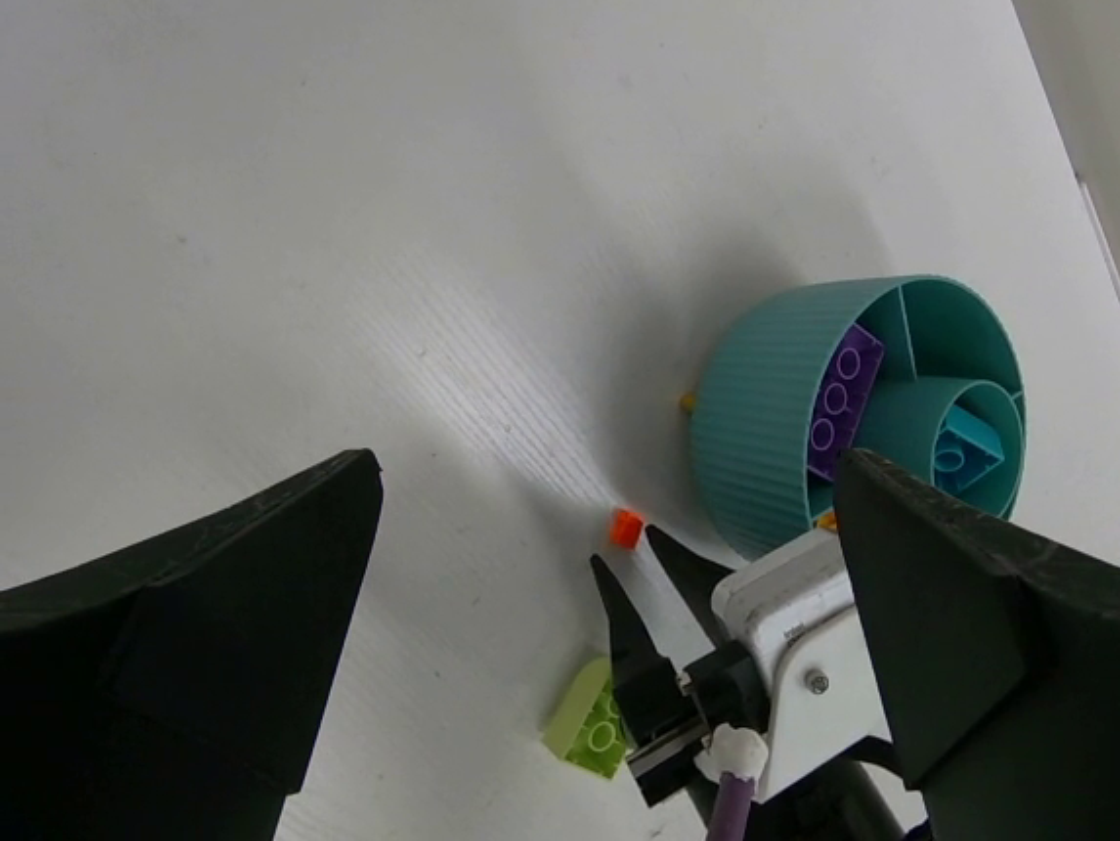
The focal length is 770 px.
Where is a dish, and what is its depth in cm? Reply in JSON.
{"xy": [784, 419], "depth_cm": 29.7}
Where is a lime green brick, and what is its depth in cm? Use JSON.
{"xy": [591, 716], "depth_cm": 33.6}
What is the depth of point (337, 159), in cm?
28.2
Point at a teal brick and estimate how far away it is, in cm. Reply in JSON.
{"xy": [968, 448], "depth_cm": 32.1}
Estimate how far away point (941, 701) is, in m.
0.099
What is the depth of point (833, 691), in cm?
18.7
